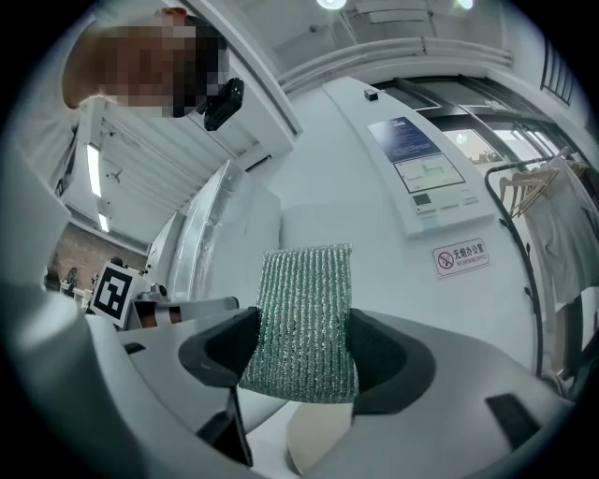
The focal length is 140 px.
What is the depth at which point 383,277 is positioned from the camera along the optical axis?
0.483 m

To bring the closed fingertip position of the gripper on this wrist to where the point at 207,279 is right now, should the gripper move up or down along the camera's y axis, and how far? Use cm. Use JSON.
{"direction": "down", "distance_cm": 6.2}

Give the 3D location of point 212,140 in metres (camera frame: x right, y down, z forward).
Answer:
(-0.961, -1.081, 1.216)

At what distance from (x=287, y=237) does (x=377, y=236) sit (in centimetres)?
45.2

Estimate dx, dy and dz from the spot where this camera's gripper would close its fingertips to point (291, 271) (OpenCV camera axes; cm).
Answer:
(0.0, -2.7, 0.3)

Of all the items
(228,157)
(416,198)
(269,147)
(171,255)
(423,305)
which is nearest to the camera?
(423,305)

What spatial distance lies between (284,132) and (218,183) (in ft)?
3.004

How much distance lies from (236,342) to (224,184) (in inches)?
22.88

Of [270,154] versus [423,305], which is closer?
[423,305]

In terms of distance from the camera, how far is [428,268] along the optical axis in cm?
41.1

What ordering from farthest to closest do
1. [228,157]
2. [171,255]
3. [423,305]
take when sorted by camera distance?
1. [228,157]
2. [171,255]
3. [423,305]

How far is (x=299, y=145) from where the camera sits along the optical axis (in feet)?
3.732

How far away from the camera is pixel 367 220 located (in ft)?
1.969

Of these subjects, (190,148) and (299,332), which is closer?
(299,332)

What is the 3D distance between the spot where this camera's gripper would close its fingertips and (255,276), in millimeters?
453

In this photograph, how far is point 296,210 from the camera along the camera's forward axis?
82.2 centimetres

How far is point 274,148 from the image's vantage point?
3.813 ft

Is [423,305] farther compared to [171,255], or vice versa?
[171,255]

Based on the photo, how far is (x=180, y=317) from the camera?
0.396ft

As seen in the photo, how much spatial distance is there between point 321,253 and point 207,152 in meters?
1.937

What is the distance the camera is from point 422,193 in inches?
18.62

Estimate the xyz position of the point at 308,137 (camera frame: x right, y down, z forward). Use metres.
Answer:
(0.071, -0.927, 1.129)

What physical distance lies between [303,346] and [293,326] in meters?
0.015

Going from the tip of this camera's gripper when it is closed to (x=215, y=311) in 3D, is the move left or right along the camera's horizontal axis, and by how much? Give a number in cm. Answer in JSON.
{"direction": "left", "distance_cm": 10.0}

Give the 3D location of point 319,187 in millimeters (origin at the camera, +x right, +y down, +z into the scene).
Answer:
(114, -310, 813)

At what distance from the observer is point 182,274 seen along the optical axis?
1.273ft

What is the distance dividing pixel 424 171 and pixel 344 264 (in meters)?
0.753
